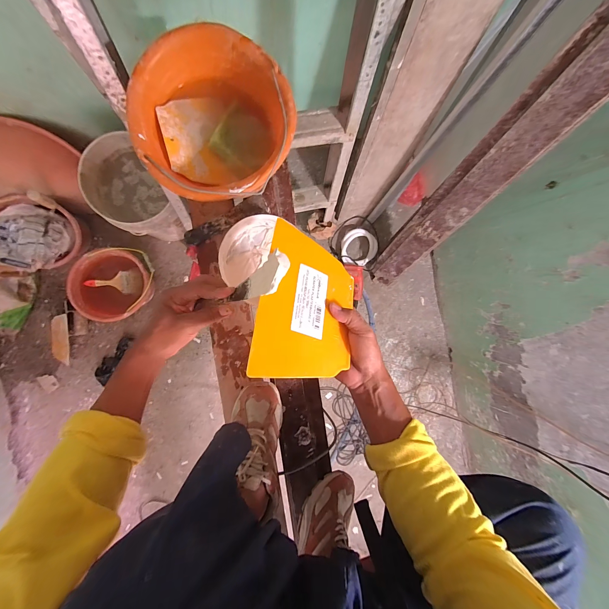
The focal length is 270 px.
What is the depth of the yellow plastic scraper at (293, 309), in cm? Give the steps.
Endpoints: (282, 218), (255, 378)
True size ≈ 22.4 cm
Size in the image = √((282 − 255)² + (378 − 218)²) = 162 px
Depth = focal length × true size / size in the image = 270 × 22.4 / 162 = 37.3 cm
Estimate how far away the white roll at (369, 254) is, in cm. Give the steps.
Endpoints: (359, 227), (359, 266)
True size ≈ 19.0 cm
Size in the image = 266 − 227 = 39 px
Depth = focal length × true size / size in the image = 270 × 19.0 / 39 = 131.5 cm
